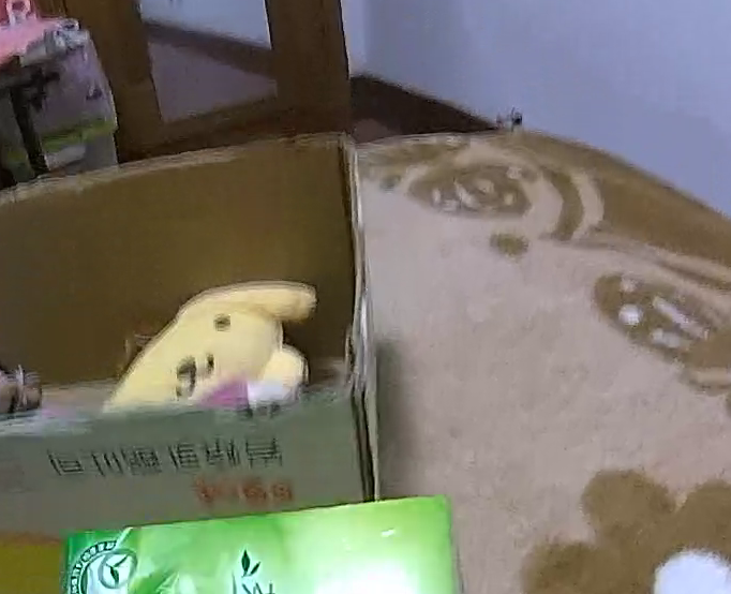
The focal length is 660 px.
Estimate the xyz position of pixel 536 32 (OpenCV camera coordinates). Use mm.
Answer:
(425, -660, 1495)

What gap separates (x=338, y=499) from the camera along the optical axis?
0.153 meters

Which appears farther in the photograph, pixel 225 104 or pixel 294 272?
pixel 225 104

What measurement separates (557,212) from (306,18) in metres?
1.872

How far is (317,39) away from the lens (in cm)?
213.3

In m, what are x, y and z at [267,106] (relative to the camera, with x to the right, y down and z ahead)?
(-0.309, -0.659, 2.184)

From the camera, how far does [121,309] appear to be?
0.285 meters

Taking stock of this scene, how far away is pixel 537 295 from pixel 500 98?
4.890ft

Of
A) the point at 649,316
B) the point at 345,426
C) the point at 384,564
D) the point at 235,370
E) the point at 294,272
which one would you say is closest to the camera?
the point at 384,564

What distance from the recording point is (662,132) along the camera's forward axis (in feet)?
4.181

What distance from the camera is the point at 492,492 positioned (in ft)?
0.804

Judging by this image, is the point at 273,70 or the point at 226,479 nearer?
the point at 226,479

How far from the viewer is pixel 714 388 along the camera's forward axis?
0.962ft

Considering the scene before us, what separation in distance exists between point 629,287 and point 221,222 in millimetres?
234

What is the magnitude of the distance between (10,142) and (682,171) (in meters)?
1.499

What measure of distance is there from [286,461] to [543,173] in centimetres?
43.1

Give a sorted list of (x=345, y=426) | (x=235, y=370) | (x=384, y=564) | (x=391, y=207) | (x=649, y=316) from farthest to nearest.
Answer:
(x=391, y=207) → (x=649, y=316) → (x=235, y=370) → (x=345, y=426) → (x=384, y=564)

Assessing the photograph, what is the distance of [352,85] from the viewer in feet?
7.642

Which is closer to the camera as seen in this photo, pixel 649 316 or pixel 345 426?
pixel 345 426

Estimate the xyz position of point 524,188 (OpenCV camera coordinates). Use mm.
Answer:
(119, -85, 486)

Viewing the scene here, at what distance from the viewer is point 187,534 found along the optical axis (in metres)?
0.105

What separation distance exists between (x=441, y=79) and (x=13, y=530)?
1.920 meters

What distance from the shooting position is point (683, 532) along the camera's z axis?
0.223 meters
